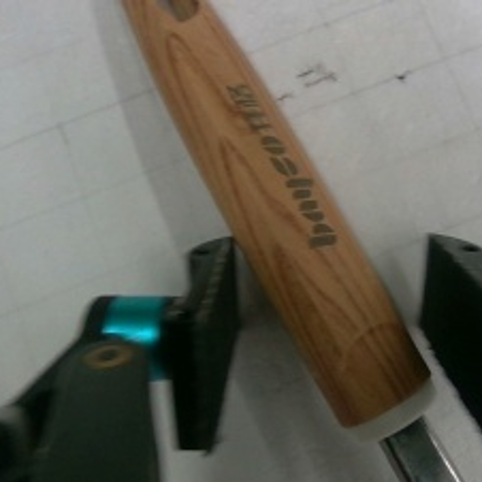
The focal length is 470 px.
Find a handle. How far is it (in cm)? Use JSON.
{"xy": [318, 282], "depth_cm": 8.4}
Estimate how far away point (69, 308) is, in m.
0.109
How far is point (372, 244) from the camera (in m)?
0.110
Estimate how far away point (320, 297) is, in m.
0.084
